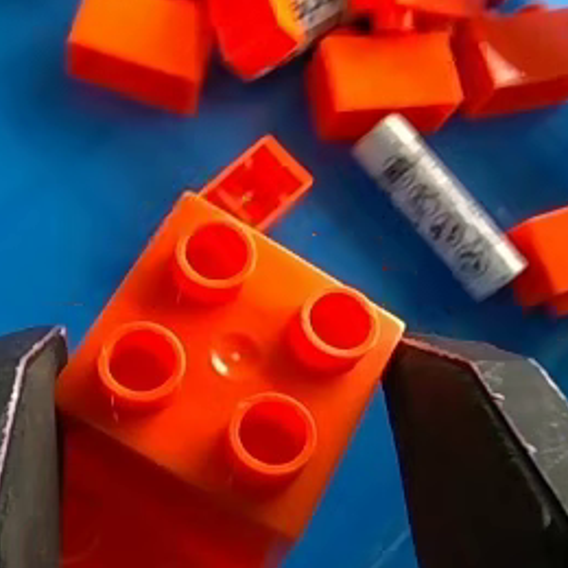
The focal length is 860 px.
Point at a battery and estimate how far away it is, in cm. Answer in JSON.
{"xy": [431, 199], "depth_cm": 19.1}
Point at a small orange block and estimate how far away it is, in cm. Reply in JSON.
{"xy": [256, 25], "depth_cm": 18.3}
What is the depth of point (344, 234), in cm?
19.8
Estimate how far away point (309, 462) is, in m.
0.097
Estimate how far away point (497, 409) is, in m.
0.076
